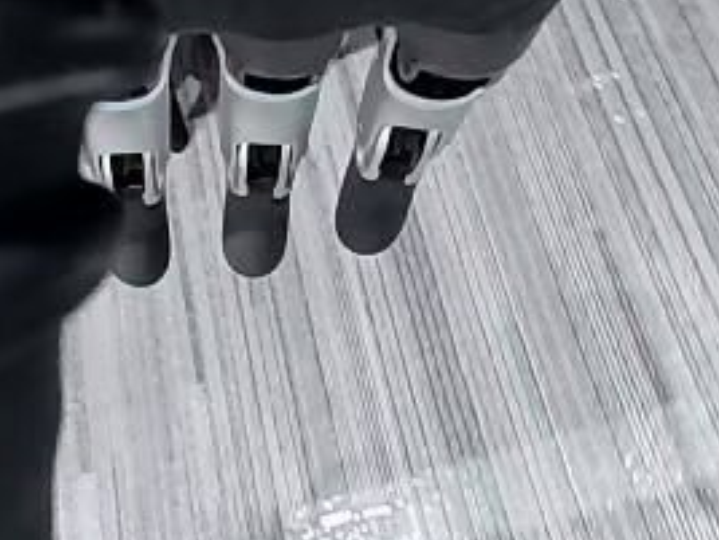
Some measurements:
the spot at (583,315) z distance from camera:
61.1 cm
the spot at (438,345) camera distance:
62.6 cm
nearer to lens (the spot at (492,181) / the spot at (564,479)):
the spot at (564,479)
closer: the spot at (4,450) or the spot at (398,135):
the spot at (4,450)
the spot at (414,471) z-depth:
59.6 cm
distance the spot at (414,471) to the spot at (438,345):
9.6 cm
